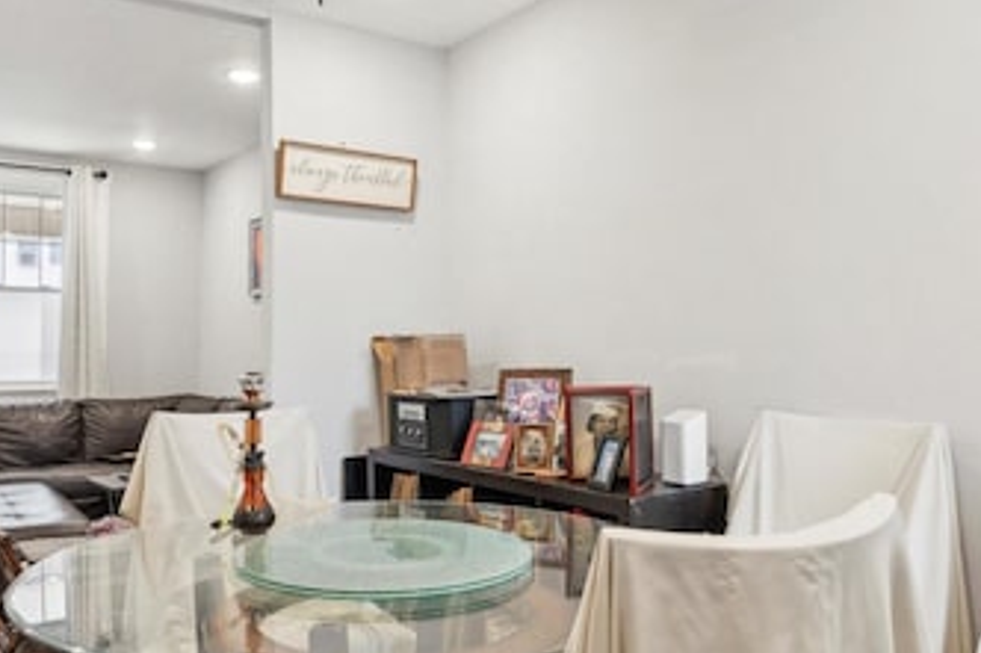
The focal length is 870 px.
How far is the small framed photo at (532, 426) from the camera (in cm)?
302.5
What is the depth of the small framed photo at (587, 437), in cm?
269.3
